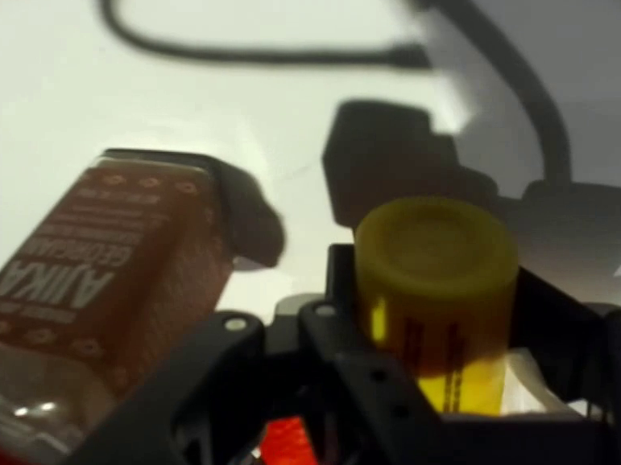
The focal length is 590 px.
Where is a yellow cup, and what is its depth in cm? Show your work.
Pixel: (441, 252)
Endpoints: (360, 300), (512, 308)
Size in the image = sqrt((512 - 360)^2 + (308 - 300)^2) = 152 px
Actual size: about 3.5 cm
Depth = focal length * actual size / size in the image = 590 * 3.5 / 152 = 13.6 cm
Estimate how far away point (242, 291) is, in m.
0.221
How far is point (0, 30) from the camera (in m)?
0.162
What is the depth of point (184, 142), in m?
0.176
